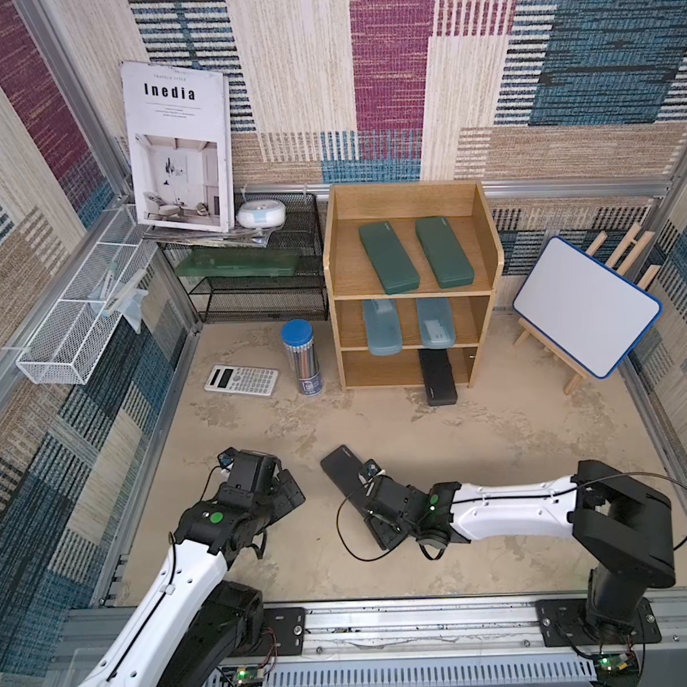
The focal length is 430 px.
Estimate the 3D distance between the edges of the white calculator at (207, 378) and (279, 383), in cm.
18.1
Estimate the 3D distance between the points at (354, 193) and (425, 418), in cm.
53.0
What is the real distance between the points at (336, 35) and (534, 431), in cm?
87.7
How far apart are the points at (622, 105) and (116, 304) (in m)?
1.021
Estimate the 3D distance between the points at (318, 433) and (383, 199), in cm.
54.5
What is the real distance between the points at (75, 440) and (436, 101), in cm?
92.6
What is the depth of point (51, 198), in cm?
74.9
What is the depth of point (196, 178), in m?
0.816
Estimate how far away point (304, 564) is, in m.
0.828
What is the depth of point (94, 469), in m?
0.853
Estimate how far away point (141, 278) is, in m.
0.832
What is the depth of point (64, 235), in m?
0.779
